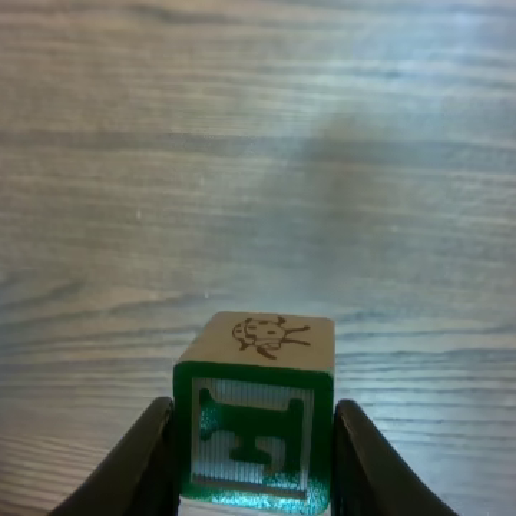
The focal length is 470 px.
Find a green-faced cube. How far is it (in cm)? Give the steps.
Position in the image: (252, 379)
Endpoints: (176, 409), (331, 415)
Apparent size = √((331 - 176)² + (415 - 409)²) = 155 px
Actual size ≈ 2.9 cm
Depth = focal length · actual size / apparent size = 470 · 2.9 / 155 = 8.8 cm
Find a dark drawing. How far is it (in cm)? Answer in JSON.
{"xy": [263, 334], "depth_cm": 10.0}
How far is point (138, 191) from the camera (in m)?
0.27
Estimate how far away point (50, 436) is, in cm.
32.6
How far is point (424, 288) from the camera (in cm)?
24.8
